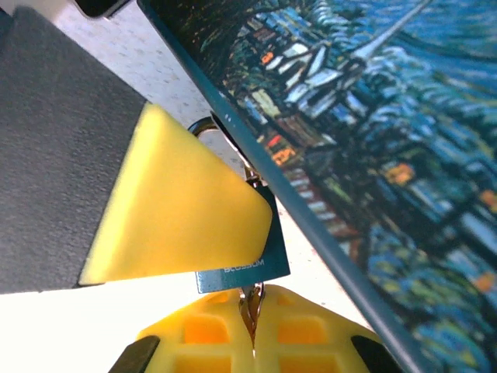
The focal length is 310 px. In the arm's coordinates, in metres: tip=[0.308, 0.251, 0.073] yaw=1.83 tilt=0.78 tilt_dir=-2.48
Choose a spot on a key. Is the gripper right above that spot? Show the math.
Key: at (251, 300)
Spot straight below the gripper: (299, 288)
Offset right in the image ≈ 0.005 m, after correcting for the viewing angle (in raw pixels, the point is left of the landing spot)
Offset up in the image ≈ 0.002 m
Image right, in the arm's axes = (cos(yaw), sin(yaw)) = (cos(1.83), sin(1.83)) = (-0.256, 0.967)
Image up, in the arm's axes = (-sin(yaw), cos(yaw)) = (-0.967, -0.256)
Move = offset right × image right + offset up × image up = 0.005 × (-0.256, 0.967) + 0.002 × (-0.967, -0.256) = (-0.003, 0.004) m
Target = tip + move = (0.308, 0.251) + (-0.003, 0.004) = (0.305, 0.255) m
Length of the move = √((-0.003)² + 0.004²) = 0.005 m
Lined up (within 0.02 m)? 0.005 < 0.02, so yes
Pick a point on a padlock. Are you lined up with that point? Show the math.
Padlock: at (242, 269)
Spot straight below the gripper: (299, 288)
Offset right in the image ≈ 0.005 m, after correcting for the viewing angle (in raw pixels, the point is left of the landing spot)
Offset up in the image ≈ 0.010 m
Image right, in the arm's axes = (cos(yaw), sin(yaw)) = (cos(1.83), sin(1.83)) = (-0.256, 0.967)
Image up, in the arm's axes = (-sin(yaw), cos(yaw)) = (-0.967, -0.256)
Move = offset right × image right + offset up × image up = 0.005 × (-0.256, 0.967) + 0.010 × (-0.967, -0.256) = (-0.011, 0.002) m
Target = tip + move = (0.308, 0.251) + (-0.011, 0.002) = (0.297, 0.253) m
Length of the move = √((-0.011)² + 0.002²) = 0.011 m
Lined up (within 0.02 m)? 0.011 < 0.02, so yes
